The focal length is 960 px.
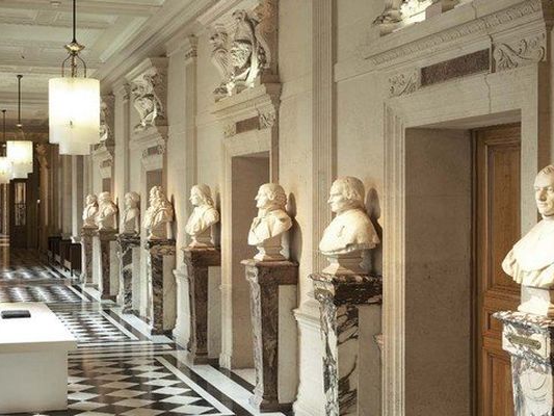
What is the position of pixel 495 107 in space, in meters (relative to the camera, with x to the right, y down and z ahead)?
(1.27, -0.58, 5.56)

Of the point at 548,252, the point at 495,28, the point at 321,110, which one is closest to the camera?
the point at 548,252

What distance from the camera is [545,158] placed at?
511 cm

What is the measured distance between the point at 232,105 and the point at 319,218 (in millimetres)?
2663

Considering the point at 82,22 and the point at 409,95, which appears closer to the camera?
the point at 409,95

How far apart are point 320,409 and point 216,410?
1.10 metres

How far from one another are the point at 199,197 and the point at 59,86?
3.33m

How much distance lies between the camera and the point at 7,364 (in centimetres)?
854

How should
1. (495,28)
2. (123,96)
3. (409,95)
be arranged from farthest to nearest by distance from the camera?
1. (123,96)
2. (409,95)
3. (495,28)

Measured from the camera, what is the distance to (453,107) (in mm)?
5997

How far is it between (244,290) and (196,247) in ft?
3.70

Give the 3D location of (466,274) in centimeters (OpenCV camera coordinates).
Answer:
(134, 47, 676)

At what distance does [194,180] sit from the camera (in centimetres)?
1262

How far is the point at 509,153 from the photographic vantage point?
6.38 meters

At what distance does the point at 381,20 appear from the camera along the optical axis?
22.1 feet

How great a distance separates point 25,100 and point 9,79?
5.56 ft

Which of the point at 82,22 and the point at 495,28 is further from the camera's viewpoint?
the point at 82,22

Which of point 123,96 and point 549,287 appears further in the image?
point 123,96

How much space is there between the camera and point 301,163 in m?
8.69

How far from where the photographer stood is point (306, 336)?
27.9ft

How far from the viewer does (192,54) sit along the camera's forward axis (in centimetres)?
1243

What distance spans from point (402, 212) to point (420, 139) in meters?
0.52

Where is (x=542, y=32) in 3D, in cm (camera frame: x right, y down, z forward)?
(142, -94, 513)
